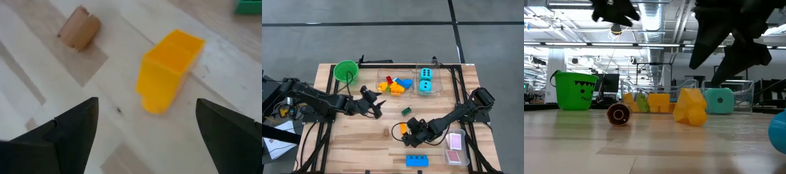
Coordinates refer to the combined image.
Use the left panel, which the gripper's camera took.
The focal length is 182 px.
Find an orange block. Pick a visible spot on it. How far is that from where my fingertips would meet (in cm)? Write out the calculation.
Where the fingertips would meet: pixel (148, 105), depth ≈ 10.9 cm
Orange block: pixel (167, 68), depth ≈ 13.6 cm
Forward = object depth - fingertip depth = 13.6 - 10.9 = 2.7 cm
Right of the fingertips ≈ 1.7 cm
Down from the fingertips ≈ -2.3 cm
Straight-line distance = √(forward² + right² + down²) = √(2.7² + 1.7² + (-2.3)²) = 3.9 cm
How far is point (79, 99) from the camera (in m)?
0.21
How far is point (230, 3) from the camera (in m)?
0.17
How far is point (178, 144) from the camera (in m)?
0.17
